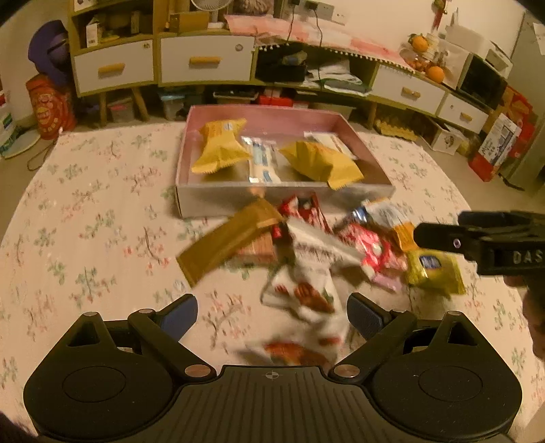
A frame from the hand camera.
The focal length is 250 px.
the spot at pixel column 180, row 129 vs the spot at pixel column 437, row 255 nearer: the spot at pixel column 437, row 255
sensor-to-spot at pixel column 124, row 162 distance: 31 centimeters
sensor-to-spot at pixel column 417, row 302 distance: 24 centimeters
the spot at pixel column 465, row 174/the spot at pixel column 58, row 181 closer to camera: the spot at pixel column 58, row 181
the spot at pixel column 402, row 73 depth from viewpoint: 90 centimeters
